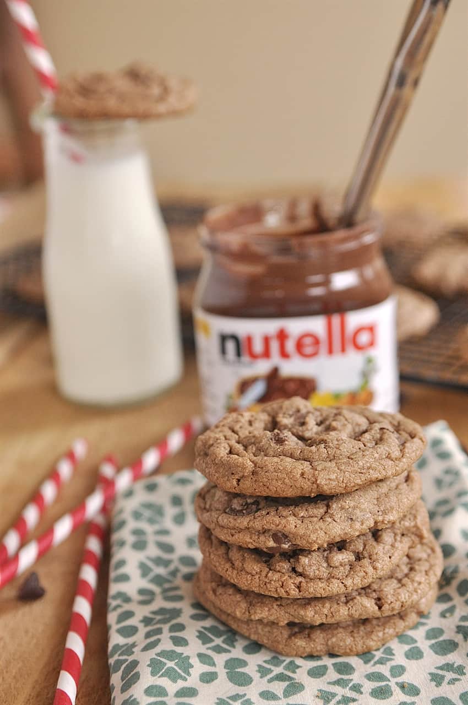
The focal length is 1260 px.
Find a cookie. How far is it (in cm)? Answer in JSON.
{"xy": [322, 634], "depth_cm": 38.8}
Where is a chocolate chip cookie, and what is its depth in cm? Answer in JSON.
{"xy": [335, 606], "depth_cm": 38.2}
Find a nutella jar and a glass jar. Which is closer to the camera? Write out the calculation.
Nutella jar: pixel (293, 310), depth ≈ 50.7 cm
Glass jar: pixel (106, 264), depth ≈ 56.9 cm
Depths: 50.7 < 56.9
Closer: nutella jar
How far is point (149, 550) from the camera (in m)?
0.446
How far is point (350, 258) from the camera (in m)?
0.512
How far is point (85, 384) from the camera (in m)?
0.592
